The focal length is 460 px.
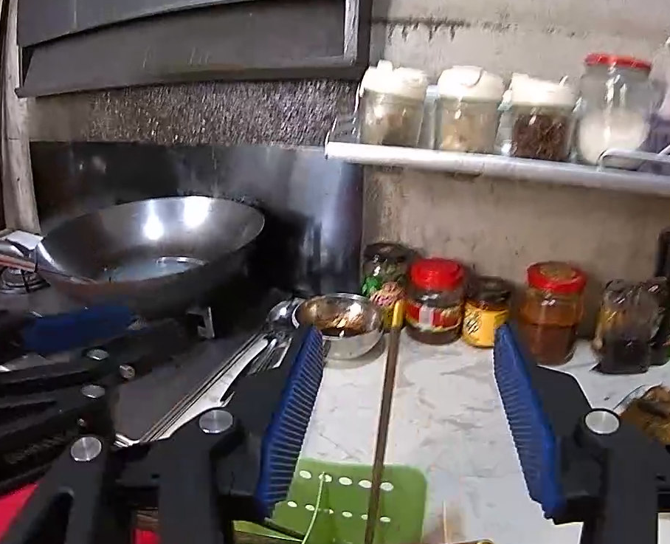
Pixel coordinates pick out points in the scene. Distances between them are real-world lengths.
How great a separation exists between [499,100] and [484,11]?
0.159m

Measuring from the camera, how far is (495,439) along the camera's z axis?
472 mm

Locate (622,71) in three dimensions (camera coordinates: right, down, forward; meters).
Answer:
(0.322, -0.223, 0.404)

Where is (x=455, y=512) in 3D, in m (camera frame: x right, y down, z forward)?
(0.105, 0.234, 0.383)

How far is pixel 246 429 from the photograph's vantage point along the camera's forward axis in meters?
0.083

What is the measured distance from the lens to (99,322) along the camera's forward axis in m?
0.206

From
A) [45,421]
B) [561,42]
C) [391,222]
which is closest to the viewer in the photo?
[45,421]

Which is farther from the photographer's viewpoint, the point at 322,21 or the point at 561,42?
the point at 322,21

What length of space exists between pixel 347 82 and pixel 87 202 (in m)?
0.700

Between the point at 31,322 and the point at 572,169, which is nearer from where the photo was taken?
the point at 31,322

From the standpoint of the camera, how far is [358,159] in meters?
0.532

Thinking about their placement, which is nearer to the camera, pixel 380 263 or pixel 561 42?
pixel 561 42

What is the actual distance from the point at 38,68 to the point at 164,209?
0.554 meters

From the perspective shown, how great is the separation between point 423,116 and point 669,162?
0.313m

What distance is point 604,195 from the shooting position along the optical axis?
1.807ft

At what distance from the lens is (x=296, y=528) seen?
319mm

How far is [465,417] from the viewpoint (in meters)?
0.512

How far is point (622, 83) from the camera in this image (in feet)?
1.347

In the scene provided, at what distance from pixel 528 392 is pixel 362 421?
456mm

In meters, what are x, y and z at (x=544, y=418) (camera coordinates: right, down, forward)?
(0.039, 0.029, 0.078)

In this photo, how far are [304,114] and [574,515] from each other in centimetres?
68.5

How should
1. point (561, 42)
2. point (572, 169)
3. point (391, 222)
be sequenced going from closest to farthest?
1. point (572, 169)
2. point (561, 42)
3. point (391, 222)

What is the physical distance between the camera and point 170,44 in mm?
685
